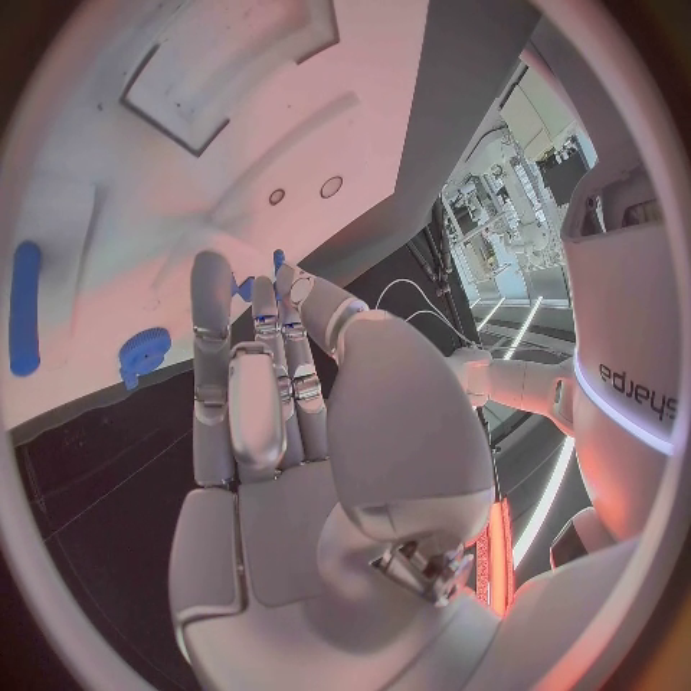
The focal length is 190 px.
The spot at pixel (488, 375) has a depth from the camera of 374 mm.
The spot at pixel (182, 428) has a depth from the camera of 618 mm.
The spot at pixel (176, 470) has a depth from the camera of 530 mm.
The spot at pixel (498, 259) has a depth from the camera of 2777 mm.
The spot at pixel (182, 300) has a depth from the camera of 144 mm.
